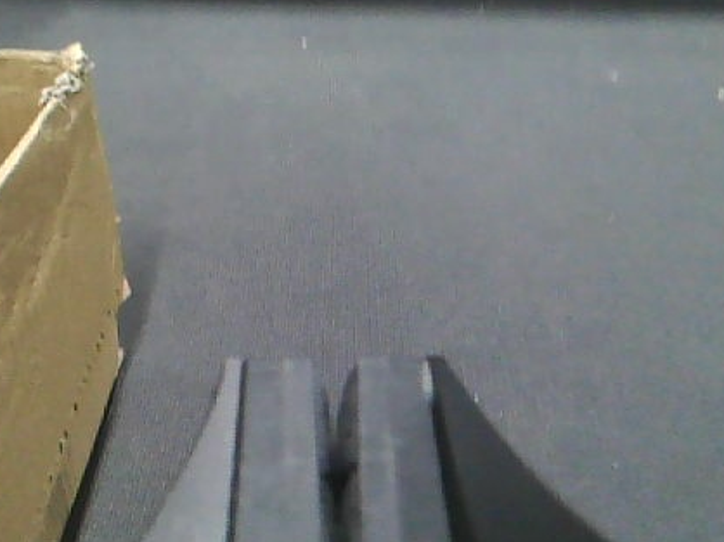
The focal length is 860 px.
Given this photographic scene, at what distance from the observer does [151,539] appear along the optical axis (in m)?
0.082

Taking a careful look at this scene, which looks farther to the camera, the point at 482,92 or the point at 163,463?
the point at 482,92

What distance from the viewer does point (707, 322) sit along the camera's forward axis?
0.562m

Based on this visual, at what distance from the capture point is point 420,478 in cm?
9.2

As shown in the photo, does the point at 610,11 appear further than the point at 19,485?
Yes

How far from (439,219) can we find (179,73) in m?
0.311

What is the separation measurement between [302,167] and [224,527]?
1.961ft

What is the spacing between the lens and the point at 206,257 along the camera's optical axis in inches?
22.71

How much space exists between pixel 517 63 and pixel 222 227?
0.387 m

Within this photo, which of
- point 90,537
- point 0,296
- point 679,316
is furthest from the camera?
point 679,316

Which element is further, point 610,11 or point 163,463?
point 610,11

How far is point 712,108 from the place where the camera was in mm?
785

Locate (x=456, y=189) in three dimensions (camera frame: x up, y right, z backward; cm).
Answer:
(6.3, 7.2, -65.8)

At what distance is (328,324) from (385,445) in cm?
43.8

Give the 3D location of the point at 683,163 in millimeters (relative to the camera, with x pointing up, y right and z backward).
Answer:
(88, 262, -707)

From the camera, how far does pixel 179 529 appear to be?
3.22 inches

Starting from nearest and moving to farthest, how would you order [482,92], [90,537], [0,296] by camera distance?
1. [0,296]
2. [90,537]
3. [482,92]

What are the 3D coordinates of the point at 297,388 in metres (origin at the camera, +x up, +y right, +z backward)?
(-0.014, -0.008, -0.104)

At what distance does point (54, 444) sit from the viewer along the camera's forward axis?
14.53 inches

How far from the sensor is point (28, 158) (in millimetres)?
317

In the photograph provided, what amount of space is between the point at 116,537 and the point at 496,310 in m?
0.264

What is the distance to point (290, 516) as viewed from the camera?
8.5 cm

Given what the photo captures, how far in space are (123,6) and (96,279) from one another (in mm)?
579
